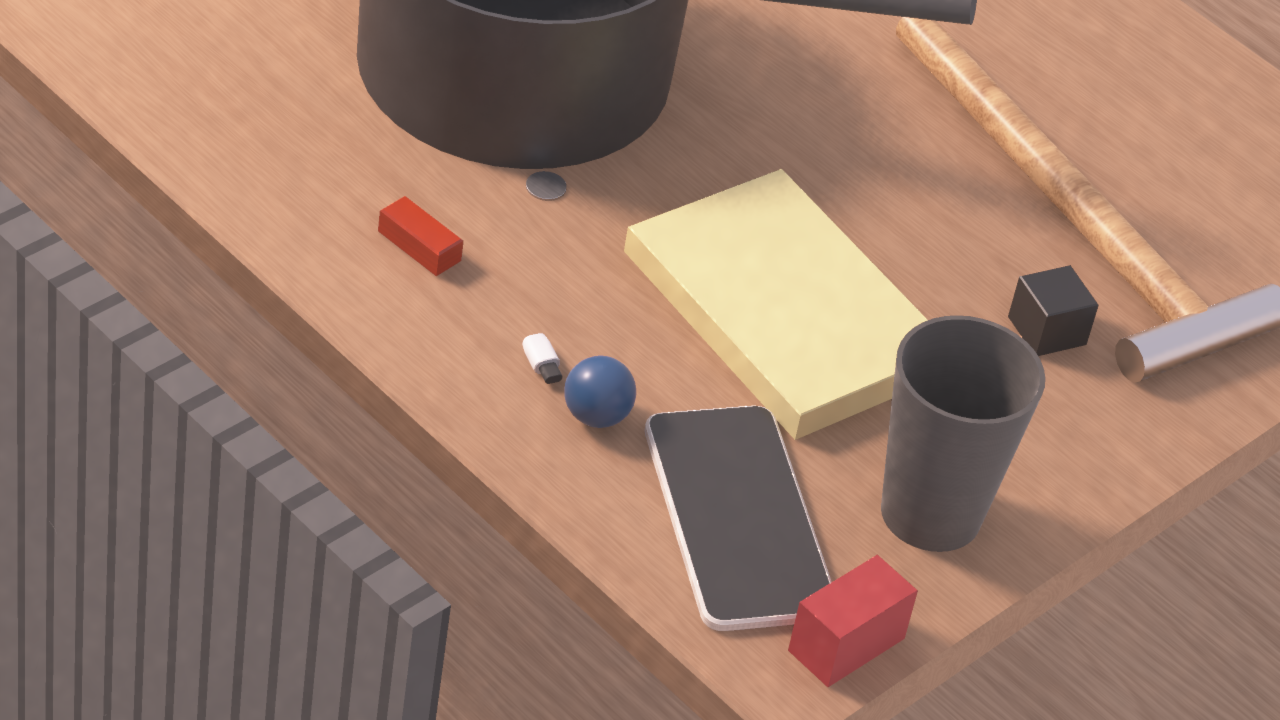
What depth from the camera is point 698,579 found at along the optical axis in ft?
5.994

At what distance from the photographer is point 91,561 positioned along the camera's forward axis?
1568 millimetres

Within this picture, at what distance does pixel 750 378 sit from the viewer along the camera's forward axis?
193.7 cm

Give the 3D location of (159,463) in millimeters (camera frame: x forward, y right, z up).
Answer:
(1472, -205, -44)

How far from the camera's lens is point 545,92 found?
79.01 inches

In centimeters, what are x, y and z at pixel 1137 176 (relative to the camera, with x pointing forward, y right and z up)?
(211.6, 30.6, 11.3)

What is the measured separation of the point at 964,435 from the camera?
1.794 m

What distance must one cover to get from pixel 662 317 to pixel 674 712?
3.193 feet

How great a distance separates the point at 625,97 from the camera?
2.040 m

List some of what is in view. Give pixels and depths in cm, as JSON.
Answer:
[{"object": "block", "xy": [420, 235], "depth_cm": 197.1}]

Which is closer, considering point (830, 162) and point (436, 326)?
point (436, 326)

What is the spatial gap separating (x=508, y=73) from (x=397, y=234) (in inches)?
4.48

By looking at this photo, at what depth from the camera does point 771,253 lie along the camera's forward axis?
199.4cm

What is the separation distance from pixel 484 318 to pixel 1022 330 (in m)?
0.313

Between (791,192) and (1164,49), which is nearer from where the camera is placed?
(791,192)

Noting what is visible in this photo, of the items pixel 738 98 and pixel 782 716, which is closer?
pixel 782 716

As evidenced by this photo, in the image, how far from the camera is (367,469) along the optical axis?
304.5 cm

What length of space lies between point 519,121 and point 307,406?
3.632 feet
